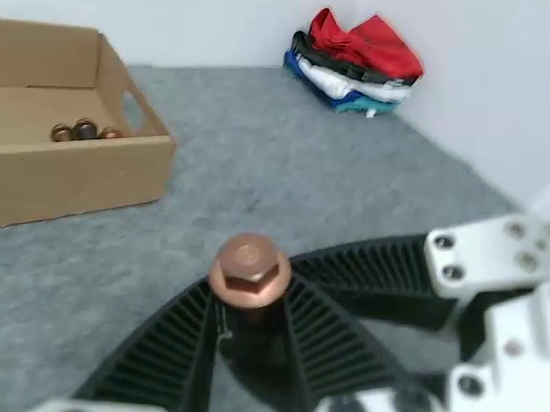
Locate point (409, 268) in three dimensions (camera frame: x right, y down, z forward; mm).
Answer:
(44, 21, 138)

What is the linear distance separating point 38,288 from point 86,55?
0.24m

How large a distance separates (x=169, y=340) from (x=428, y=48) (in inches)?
27.88

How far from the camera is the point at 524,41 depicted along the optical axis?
0.58m

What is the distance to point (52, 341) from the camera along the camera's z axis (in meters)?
0.22

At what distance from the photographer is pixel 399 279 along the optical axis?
0.446 feet

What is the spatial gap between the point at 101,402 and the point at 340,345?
0.153ft

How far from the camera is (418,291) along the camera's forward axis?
0.13 meters

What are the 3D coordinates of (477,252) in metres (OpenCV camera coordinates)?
(0.063, 0.015, 0.132)

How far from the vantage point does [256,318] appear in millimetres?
109

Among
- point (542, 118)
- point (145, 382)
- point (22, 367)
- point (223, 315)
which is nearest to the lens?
point (145, 382)

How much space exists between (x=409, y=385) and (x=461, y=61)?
68.0 centimetres

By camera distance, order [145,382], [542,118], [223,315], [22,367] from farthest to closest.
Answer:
[542,118]
[22,367]
[223,315]
[145,382]

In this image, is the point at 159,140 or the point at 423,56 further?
the point at 423,56

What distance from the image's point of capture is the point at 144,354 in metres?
0.09

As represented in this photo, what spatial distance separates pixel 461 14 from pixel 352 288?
64.2 cm

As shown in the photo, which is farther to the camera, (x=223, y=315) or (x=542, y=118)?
(x=542, y=118)

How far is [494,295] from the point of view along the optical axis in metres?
0.13

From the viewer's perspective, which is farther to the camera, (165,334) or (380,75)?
(380,75)

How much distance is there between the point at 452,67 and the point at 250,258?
25.98 inches

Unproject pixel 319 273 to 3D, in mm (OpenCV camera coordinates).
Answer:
(15, 23, 142)

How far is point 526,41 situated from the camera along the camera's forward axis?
0.58m

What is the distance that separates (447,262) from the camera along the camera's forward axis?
0.13 metres
